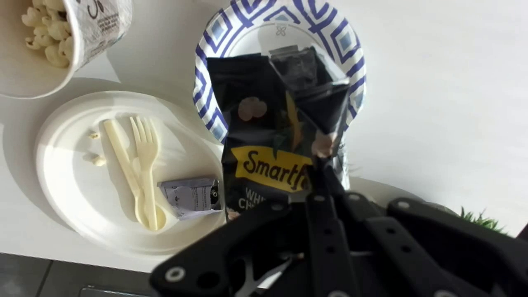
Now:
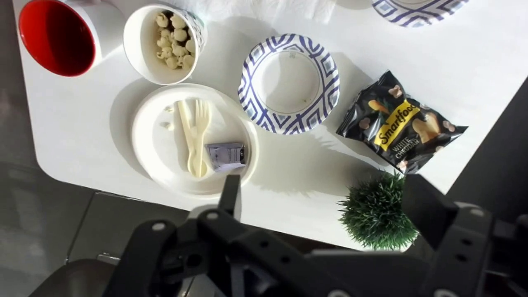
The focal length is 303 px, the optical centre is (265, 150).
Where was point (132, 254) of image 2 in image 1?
on the gripper
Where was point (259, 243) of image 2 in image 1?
on the gripper
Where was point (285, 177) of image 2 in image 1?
hidden
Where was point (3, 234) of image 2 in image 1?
out of view
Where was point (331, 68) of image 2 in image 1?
[352, 47]
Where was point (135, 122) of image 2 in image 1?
[40, 155]
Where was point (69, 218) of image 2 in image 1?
hidden
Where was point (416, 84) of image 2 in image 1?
[491, 65]
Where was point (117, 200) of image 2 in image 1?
hidden
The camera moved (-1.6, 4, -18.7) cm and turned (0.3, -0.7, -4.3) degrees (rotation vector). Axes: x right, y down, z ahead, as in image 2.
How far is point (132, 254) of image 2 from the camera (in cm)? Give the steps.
Same point in image 1: it moves with the camera, so can't triangulate
Depth ≈ 9.4 cm
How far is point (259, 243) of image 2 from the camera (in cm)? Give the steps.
Same point in image 1: it moves with the camera, so can't triangulate
Depth ≈ 9.2 cm
